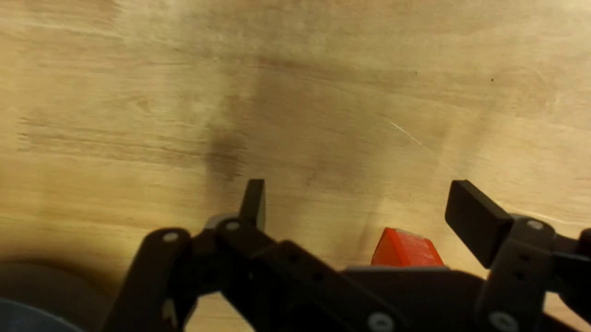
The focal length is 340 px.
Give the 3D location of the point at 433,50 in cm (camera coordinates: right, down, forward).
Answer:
(9.1, -7.9, 22.8)

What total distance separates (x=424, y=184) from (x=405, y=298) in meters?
0.176

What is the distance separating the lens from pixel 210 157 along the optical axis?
224mm

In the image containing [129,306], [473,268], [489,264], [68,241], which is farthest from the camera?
[473,268]

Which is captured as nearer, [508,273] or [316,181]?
[508,273]

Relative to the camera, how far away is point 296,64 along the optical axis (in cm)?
21.6

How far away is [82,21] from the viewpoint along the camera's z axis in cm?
19.7

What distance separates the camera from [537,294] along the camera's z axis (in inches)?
3.01

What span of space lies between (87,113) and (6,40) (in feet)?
0.187

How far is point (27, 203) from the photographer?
21.7 cm

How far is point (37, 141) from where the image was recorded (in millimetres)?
210

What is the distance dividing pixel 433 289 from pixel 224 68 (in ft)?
0.578

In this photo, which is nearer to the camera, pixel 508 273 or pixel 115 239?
pixel 508 273

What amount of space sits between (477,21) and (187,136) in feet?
0.679

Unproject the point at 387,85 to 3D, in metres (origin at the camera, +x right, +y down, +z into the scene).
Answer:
(0.060, -0.055, 0.226)

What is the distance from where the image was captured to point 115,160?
218mm

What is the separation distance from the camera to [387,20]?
0.219 m

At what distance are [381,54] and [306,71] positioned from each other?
0.168ft

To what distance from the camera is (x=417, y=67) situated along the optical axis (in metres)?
0.229

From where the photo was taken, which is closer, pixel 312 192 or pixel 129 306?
pixel 129 306

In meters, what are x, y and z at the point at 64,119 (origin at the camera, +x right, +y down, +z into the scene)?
(-0.144, -0.030, 0.209)

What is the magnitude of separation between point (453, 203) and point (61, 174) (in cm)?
23.1

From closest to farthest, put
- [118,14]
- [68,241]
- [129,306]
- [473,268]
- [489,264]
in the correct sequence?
[129,306] < [489,264] < [118,14] < [68,241] < [473,268]
